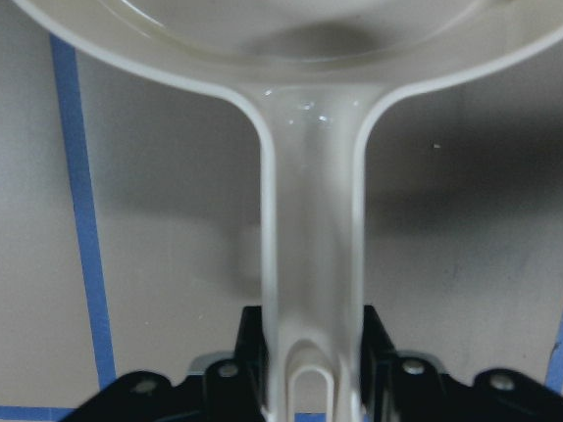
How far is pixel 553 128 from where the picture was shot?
19.8cm

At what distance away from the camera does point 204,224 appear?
0.698 feet

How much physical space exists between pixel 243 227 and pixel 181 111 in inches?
2.32

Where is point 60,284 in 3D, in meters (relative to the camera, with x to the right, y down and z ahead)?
(-0.108, 0.036, 0.223)

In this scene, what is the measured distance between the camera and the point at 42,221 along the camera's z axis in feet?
0.697

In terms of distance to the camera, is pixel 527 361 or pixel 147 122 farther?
pixel 527 361

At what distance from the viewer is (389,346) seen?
0.126m

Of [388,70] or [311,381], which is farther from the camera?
[311,381]

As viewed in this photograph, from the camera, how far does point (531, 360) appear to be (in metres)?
0.237

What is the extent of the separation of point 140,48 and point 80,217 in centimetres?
8.5

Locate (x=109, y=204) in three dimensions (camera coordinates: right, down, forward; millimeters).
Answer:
(-79, -3, 210)

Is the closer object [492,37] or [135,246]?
[492,37]

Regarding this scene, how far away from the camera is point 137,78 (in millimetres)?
193

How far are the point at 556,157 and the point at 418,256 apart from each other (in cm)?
7.4

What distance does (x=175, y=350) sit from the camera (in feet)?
0.771

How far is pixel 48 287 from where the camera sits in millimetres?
224

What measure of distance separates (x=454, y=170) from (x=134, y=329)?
172 millimetres

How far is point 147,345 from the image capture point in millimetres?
234

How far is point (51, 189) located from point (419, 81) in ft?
0.535

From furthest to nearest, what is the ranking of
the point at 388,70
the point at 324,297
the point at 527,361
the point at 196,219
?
the point at 527,361
the point at 196,219
the point at 388,70
the point at 324,297

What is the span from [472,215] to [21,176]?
0.674 ft

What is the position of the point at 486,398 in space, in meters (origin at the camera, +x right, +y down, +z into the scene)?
(0.046, 0.042, 0.103)

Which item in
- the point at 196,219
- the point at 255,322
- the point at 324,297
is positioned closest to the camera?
the point at 255,322
